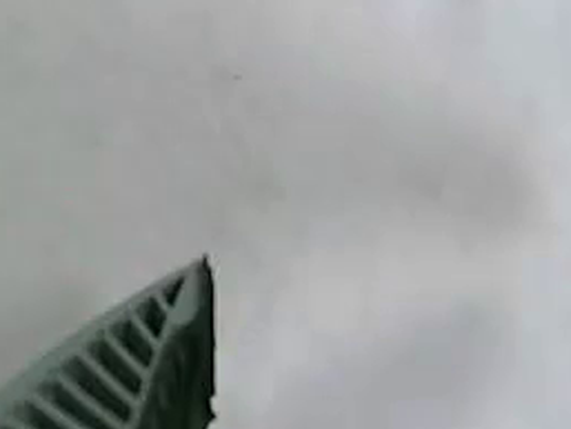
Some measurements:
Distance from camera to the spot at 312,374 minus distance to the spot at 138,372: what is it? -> 1.8 inches
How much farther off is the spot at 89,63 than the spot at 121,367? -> 1.5 inches
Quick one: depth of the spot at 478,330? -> 5.8 inches
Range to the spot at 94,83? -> 5.8 inches
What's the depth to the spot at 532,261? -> 5.7 inches
